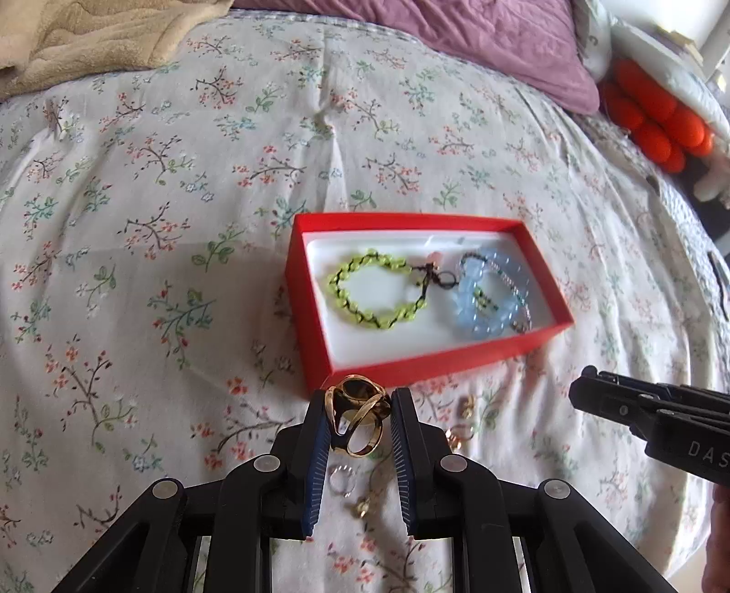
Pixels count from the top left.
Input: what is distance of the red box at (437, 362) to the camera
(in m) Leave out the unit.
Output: 0.181
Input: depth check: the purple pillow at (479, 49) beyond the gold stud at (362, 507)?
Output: yes
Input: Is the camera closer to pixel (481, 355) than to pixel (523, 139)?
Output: yes
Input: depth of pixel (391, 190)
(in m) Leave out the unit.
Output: 0.291
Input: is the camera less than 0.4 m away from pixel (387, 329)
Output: yes
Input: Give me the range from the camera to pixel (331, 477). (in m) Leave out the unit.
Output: 0.176
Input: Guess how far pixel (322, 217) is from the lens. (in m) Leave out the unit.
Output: 0.188
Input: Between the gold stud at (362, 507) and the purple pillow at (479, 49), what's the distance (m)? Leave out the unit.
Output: 0.718
